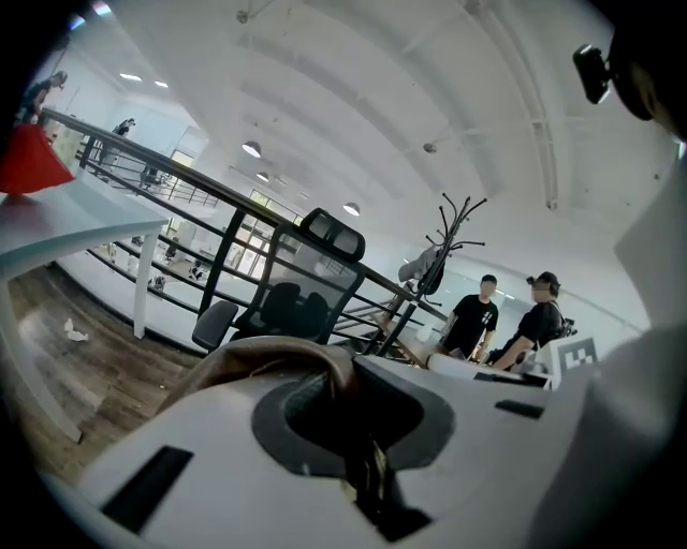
Of point (393,342) and point (437,349), the one sitting further away is point (437,349).
Point (320,286) sits 80.6cm from the camera.
The additional distance from the camera to point (217,230), beyond point (213,349), is 42.1cm.
The camera is separated from point (276,305) by 71.6cm.
